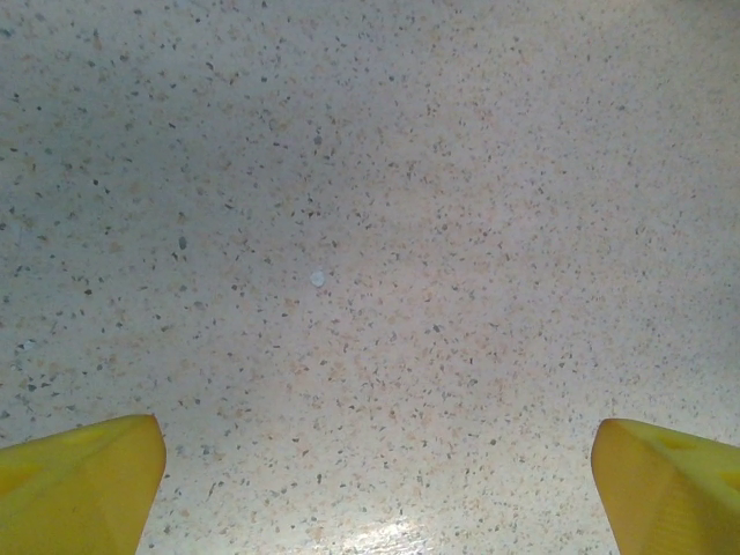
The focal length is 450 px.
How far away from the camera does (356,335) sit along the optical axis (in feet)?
0.74

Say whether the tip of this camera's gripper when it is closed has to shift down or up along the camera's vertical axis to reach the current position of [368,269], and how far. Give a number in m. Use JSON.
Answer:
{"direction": "up", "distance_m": 0.038}

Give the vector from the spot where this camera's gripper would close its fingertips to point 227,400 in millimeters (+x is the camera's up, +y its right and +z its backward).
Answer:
(-20, -63, -102)

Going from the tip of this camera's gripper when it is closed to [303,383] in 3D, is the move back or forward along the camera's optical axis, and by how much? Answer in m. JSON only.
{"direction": "forward", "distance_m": 0.118}

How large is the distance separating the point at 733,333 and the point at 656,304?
0.10 metres

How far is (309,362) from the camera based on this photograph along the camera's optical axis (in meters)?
0.21

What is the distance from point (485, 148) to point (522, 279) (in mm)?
83

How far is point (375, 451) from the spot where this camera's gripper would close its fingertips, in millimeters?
139

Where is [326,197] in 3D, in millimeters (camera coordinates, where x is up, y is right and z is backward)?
(40, -22, -226)

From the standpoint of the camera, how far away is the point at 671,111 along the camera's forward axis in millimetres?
371

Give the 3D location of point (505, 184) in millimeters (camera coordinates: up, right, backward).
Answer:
(57, 84, -278)

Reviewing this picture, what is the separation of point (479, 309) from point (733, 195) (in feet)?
1.01

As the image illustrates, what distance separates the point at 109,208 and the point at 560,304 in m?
0.26

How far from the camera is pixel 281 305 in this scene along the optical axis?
0.690ft

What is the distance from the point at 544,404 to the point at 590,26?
28.3 cm

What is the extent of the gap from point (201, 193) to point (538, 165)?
8.23 inches

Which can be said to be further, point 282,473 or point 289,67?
point 289,67

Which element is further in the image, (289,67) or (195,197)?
(289,67)

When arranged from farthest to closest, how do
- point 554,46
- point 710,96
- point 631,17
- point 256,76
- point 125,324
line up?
point 710,96 → point 631,17 → point 554,46 → point 256,76 → point 125,324

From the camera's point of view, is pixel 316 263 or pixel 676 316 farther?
pixel 676 316

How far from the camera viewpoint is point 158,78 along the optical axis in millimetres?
199

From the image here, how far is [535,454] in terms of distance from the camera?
0.27 meters

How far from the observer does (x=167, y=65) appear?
201 mm

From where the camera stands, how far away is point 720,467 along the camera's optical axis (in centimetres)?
6.9

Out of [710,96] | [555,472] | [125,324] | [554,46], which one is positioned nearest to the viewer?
[125,324]

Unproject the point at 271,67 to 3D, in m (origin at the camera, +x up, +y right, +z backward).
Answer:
(0.104, -0.049, -0.222)

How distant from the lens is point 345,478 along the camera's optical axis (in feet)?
0.70
